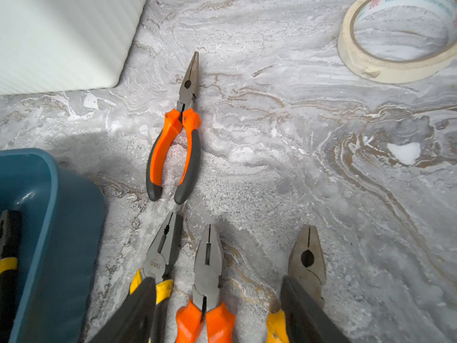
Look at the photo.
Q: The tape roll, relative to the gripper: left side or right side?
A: Right
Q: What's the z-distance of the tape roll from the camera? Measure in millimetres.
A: 179 mm
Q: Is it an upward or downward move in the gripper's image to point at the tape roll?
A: Up
